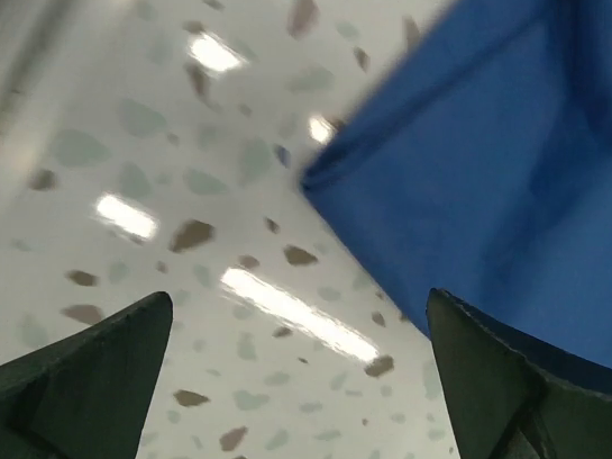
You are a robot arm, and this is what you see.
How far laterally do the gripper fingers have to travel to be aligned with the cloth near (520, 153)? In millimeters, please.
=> 120 millimeters right
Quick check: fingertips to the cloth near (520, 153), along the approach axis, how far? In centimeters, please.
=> approx. 11 centimeters
